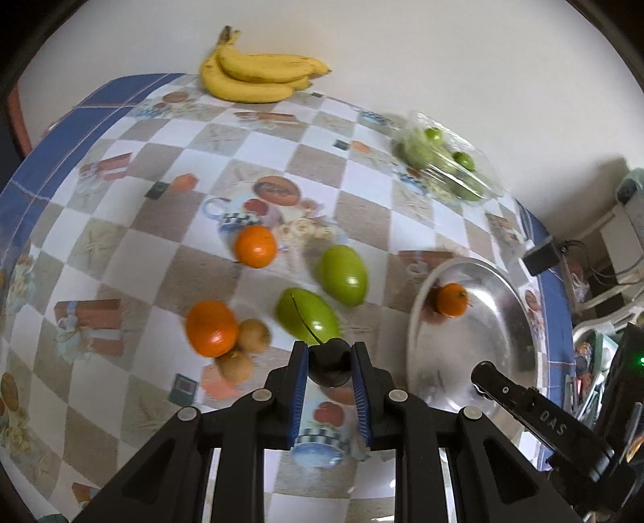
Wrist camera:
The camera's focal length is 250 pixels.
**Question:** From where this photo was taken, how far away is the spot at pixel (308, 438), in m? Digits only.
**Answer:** 0.168

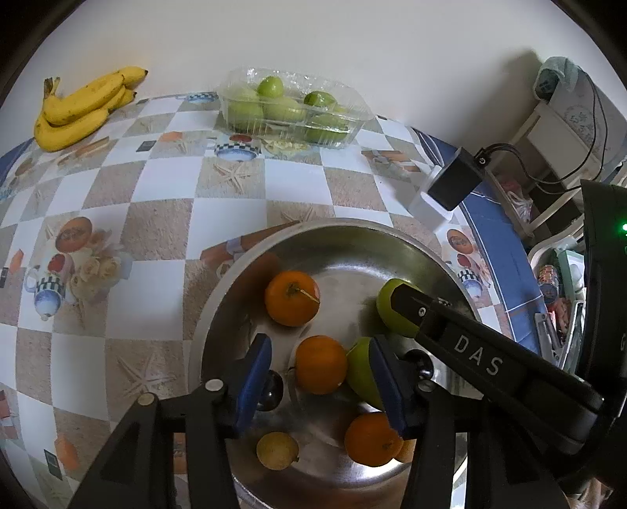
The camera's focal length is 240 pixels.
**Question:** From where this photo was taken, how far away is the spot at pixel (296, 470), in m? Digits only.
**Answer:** 0.124

